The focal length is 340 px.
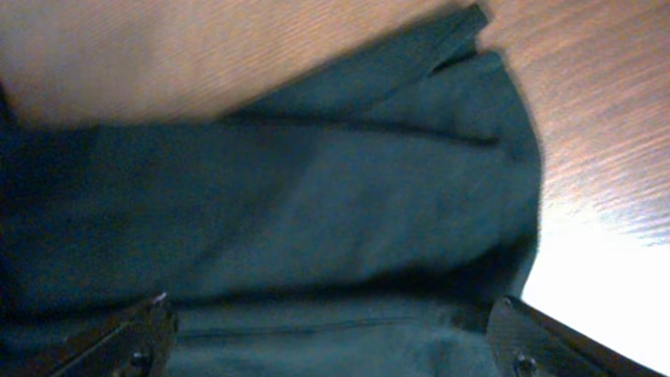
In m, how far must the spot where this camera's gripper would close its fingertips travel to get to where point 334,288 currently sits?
0.125

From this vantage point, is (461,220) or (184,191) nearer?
(461,220)

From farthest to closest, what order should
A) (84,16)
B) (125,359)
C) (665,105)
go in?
1. (84,16)
2. (665,105)
3. (125,359)

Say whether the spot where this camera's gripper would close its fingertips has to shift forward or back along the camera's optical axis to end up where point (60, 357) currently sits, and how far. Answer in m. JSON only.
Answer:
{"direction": "back", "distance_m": 0.036}

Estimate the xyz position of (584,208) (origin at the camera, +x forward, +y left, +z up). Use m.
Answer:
(0.194, -0.146, -0.012)

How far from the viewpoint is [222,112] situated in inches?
8.80

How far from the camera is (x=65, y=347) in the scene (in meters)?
0.062

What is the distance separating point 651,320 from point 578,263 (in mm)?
50

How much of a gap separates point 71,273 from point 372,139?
9.34 inches

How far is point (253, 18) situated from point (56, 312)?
0.839ft

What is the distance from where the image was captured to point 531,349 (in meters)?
0.077

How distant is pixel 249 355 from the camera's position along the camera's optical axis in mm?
225

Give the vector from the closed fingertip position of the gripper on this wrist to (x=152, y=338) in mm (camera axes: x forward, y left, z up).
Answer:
(-11, 44, -3)

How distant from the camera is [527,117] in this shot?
0.639ft

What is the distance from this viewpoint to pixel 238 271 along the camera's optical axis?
22.7 centimetres

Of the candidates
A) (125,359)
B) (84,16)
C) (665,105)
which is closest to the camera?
(125,359)

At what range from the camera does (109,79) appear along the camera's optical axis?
235 mm

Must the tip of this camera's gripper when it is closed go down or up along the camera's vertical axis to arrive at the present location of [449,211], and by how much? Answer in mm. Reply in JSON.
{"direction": "up", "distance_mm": 21}

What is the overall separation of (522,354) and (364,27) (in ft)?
0.619

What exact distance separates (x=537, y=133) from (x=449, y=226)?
0.074 meters

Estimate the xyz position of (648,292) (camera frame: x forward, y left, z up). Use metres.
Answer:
(0.191, -0.180, -0.060)

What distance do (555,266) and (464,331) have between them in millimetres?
68

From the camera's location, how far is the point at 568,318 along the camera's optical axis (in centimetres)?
19.8

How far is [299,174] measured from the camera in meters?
0.218

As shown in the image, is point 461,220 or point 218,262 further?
point 218,262

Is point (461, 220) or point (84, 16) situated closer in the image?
point (461, 220)

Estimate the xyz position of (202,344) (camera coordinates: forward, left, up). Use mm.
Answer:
(227, 87, -105)
